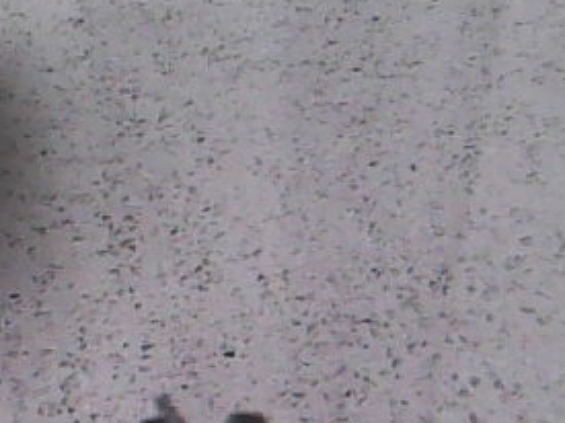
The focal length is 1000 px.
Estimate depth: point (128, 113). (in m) 0.312
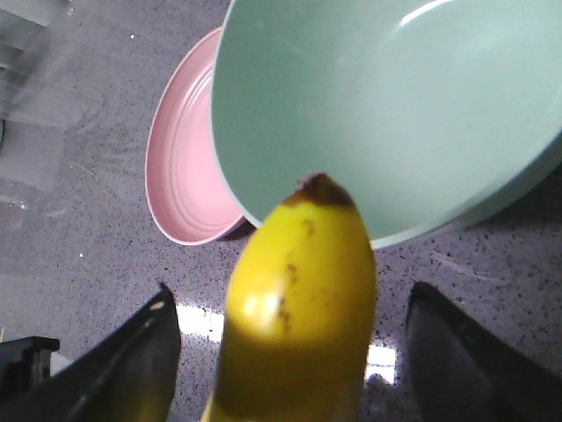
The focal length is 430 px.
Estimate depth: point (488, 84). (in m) 0.223
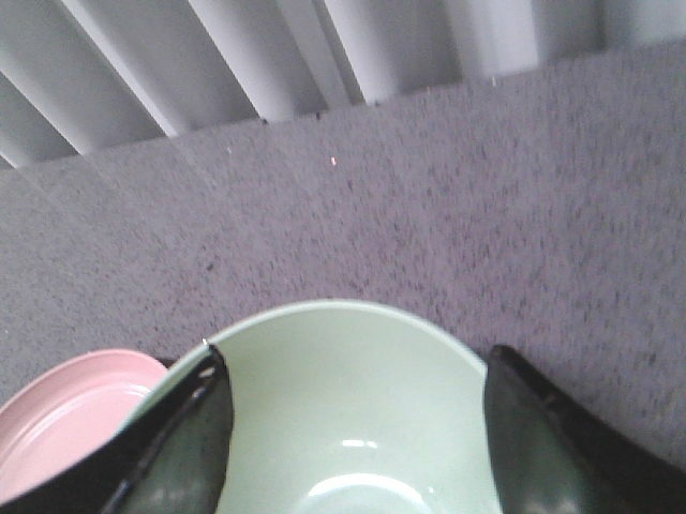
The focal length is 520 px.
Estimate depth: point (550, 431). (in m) 0.079
